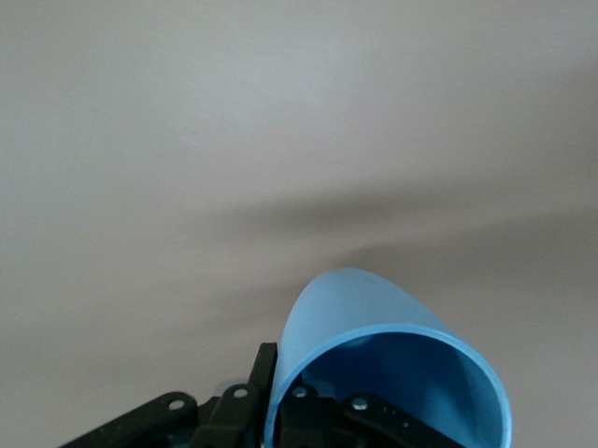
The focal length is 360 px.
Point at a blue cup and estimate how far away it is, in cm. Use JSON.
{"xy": [358, 335], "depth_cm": 11.9}
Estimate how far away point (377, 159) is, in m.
0.282
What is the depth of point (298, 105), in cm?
27.2
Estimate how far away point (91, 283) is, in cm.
31.0
